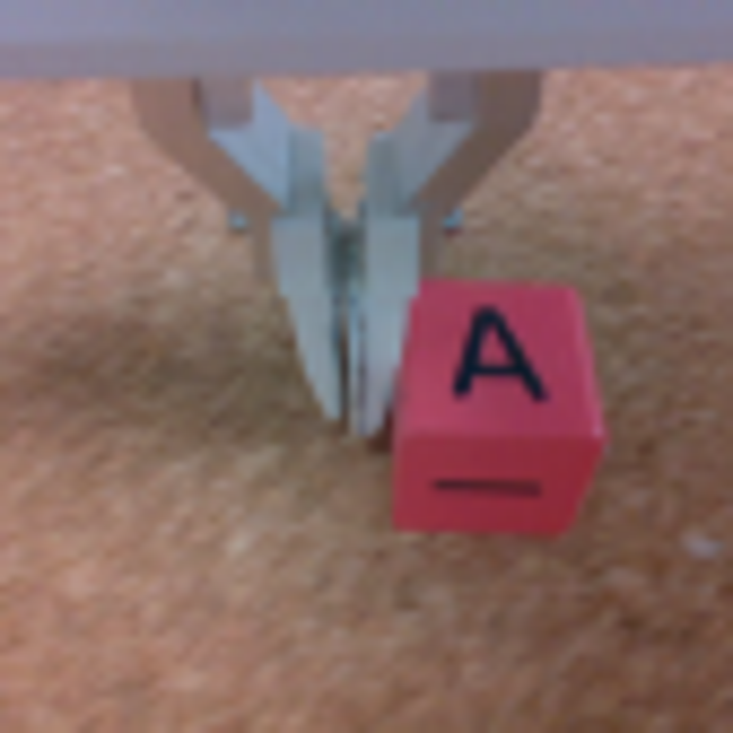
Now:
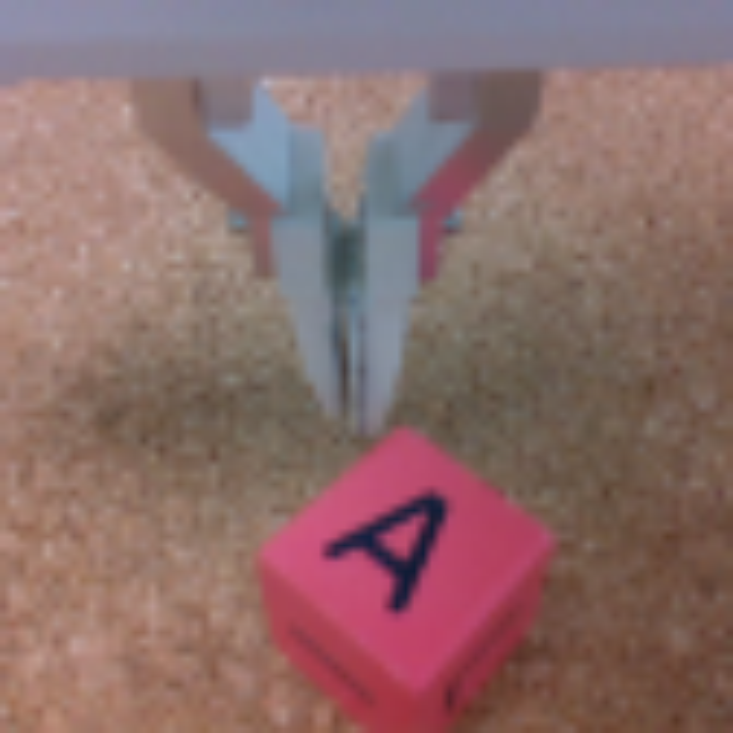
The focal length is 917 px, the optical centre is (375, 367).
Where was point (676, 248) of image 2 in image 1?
out of view
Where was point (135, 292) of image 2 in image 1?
[343, 147]
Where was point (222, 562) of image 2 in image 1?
hidden
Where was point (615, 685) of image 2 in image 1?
out of view
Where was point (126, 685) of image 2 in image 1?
hidden
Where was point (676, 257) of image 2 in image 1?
out of view
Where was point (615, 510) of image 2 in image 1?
out of view
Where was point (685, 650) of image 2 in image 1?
out of view
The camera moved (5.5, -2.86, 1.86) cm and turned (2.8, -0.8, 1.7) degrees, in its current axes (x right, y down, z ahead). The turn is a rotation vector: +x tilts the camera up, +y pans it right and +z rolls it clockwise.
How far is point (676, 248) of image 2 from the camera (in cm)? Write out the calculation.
Same point in image 1: out of view, so can't triangulate
Estimated depth ≈ 25.0 cm
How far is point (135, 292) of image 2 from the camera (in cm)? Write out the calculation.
Same point in image 1: (343, 147)
Lens distortion: small
Corrected for the turn = (343, 147) rotated by (-2.8, 0.8, -1.7) degrees = (350, 195)
Shift in x = 350 - 135 = 215 px
Pixels from centre = 350 - 375 = -25 px
Depth = (focal length × move right - pixels from centre × move ahead) / shift = (917 × 5.5 - (-25) × 1.86) / 215 = (5043.5 - (-46.5)) / 215 = 5090 / 215 = 23.7 cm
